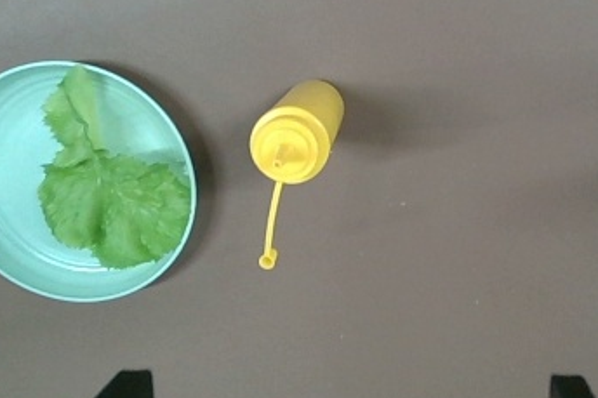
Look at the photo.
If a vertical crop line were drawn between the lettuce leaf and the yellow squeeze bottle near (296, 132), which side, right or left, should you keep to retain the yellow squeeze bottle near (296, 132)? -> right
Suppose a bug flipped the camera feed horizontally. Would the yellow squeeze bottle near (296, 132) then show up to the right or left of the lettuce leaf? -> left
